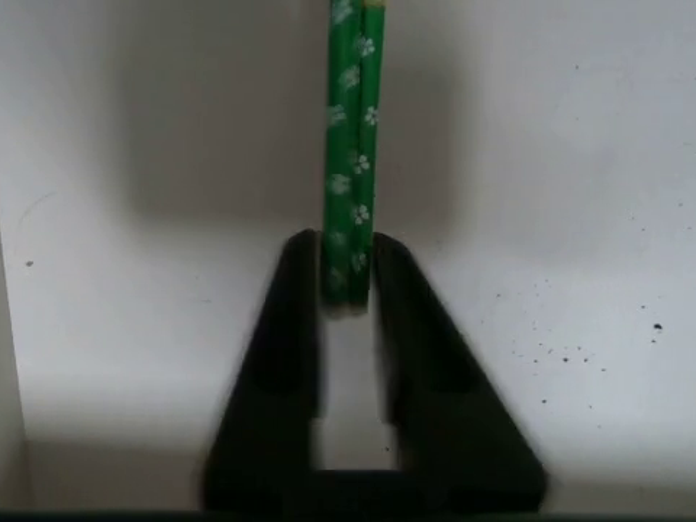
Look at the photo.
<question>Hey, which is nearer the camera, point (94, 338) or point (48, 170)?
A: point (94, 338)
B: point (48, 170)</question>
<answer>B</answer>
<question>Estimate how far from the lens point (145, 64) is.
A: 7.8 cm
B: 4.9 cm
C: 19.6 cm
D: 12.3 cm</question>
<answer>D</answer>
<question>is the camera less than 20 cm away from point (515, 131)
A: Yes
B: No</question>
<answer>A</answer>
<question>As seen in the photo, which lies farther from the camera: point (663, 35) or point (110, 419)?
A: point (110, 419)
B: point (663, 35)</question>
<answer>A</answer>
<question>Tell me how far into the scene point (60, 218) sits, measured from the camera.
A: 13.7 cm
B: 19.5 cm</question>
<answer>A</answer>
